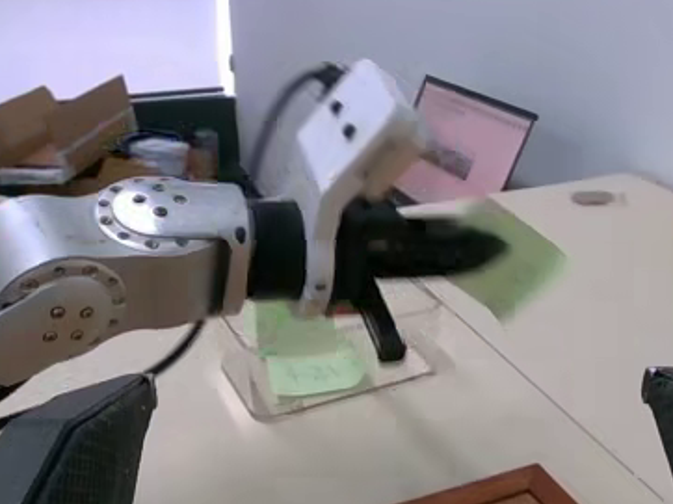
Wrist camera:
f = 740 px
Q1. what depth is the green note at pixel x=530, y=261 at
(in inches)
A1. 16.0 in

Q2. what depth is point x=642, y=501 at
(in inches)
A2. 15.6 in

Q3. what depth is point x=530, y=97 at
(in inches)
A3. 44.1 in

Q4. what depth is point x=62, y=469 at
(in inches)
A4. 2.7 in

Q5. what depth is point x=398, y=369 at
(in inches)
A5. 20.9 in

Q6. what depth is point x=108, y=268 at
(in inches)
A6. 10.9 in

